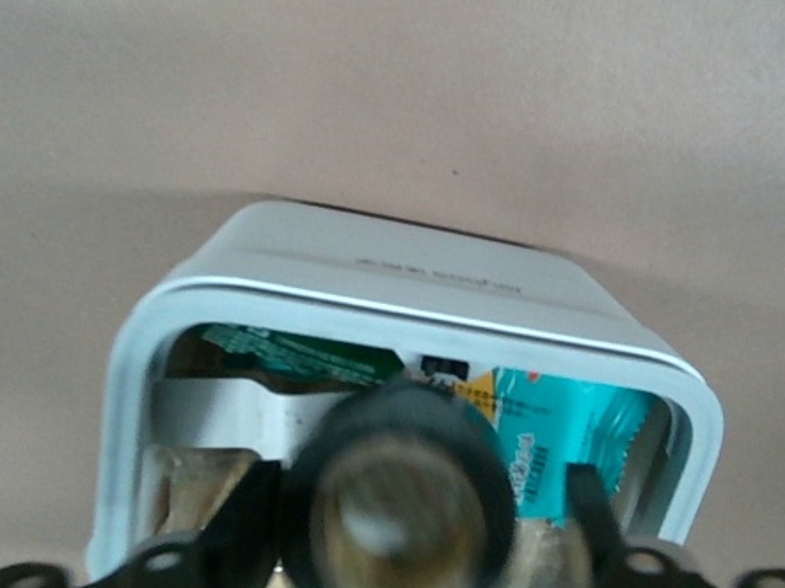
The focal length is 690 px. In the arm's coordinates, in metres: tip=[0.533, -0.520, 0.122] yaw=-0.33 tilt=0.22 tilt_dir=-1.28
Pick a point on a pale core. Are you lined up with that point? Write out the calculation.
Pale core: at (398, 507)
Going straight down, the gripper lands at: (422, 523)
Offset right in the image ≈ -0.005 m
Offset up in the image ≈ 0.015 m
Image right, in the arm's axes = (cos(yaw), sin(yaw)) = (cos(-0.33), sin(-0.33)) = (0.946, -0.324)
Image up, in the arm's axes = (-sin(yaw), cos(yaw)) = (0.324, 0.946)
Move = offset right × image right + offset up × image up = -0.005 × (0.946, -0.324) + 0.015 × (0.324, 0.946) = (0.000, 0.016) m
New position = tip + move = (0.533, -0.520) + (0.000, 0.016) = (0.533, -0.504) m
Distance to move = √(0.000² + 0.016²) = 0.016 m
Lined up (within 0.02 m)? 0.016 < 0.02, so yes
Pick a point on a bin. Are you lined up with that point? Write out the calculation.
Bin: at (405, 295)
Going straight down, the gripper lands at: (422, 523)
Offset right in the image ≈ -0.001 m
Offset up in the image ≈ 0.052 m
Image right, in the arm's axes = (cos(yaw), sin(yaw)) = (cos(-0.33), sin(-0.33)) = (0.946, -0.324)
Image up, in the arm's axes = (-sin(yaw), cos(yaw)) = (0.324, 0.946)
Move = offset right × image right + offset up × image up = -0.001 × (0.946, -0.324) + 0.052 × (0.324, 0.946) = (0.016, 0.050) m
New position = tip + move = (0.533, -0.520) + (0.016, 0.050) = (0.549, -0.470) m
Distance to move = √(0.016² + 0.050²) = 0.052 m
Lined up (within 0.02 m)? 0.052 ≥ 0.02, so no
